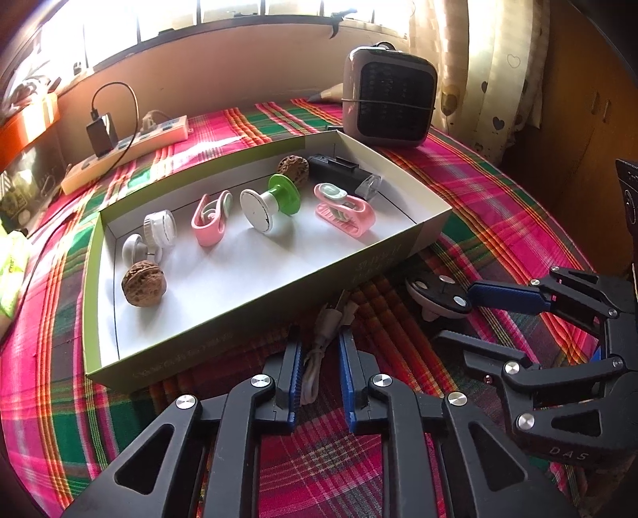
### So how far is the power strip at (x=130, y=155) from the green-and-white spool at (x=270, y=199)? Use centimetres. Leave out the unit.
30.8

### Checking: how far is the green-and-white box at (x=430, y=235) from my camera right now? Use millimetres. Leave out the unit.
159

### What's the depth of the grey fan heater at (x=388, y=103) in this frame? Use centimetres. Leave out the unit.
22.7

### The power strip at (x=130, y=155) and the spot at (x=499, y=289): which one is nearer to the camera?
spot at (x=499, y=289)

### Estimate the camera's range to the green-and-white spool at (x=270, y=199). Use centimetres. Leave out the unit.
15.6

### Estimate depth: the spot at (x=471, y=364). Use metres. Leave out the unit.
0.094

